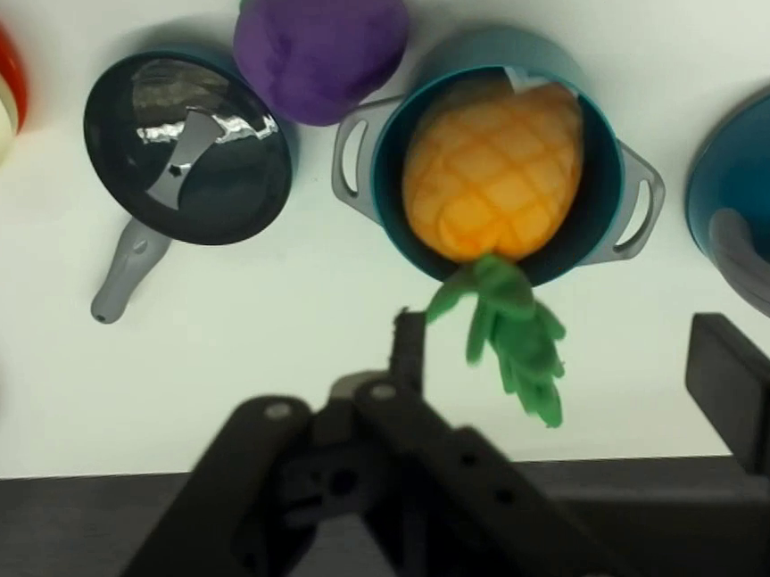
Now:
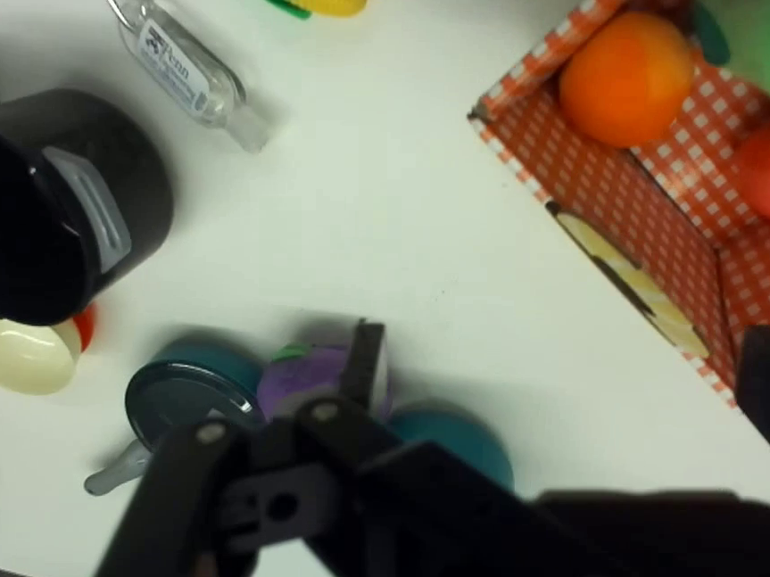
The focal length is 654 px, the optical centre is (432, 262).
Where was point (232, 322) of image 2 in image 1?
[186, 8]
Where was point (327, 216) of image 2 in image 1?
out of view
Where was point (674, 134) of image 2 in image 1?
out of view
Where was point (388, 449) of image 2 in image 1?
on the gripper
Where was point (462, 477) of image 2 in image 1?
on the gripper
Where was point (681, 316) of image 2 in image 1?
out of view
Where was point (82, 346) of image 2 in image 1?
[19, 108]
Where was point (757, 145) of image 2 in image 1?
out of view
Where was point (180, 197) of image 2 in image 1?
out of view
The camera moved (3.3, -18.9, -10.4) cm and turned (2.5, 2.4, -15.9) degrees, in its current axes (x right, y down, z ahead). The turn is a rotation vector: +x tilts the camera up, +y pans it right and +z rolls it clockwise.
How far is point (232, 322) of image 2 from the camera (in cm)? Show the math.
Same point in image 1: (186, 8)
Lens distortion: small
Corrected for the turn = (186, 8) rotated by (-2.5, -2.4, 15.9) degrees = (235, -24)
Parallax in y = -24 - 322 = -346 px
Pixels from centre = -24 - 262 = -286 px
Depth = (focal length * move down - pixels from centre * move ahead) / parallax = (654 * (-18.9) - (-286) * (-10.4)) / (-346) = (-12360.6 - 2974.4) / (-346) = -15335 / (-346) = 44.3 cm
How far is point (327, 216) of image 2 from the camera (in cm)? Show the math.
Same point in image 1: out of view, so can't triangulate
Estimated depth ~ 39.2 cm
